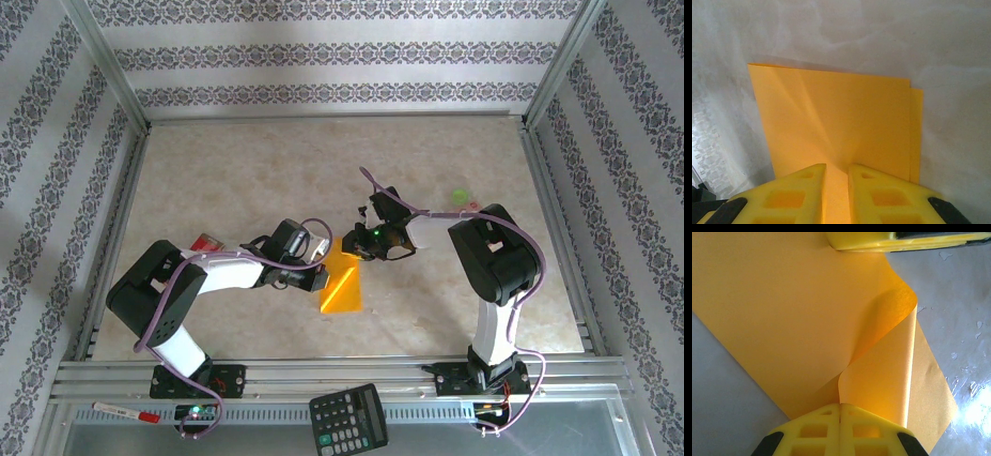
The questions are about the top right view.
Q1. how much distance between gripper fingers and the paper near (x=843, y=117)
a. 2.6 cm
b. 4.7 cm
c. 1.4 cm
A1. a

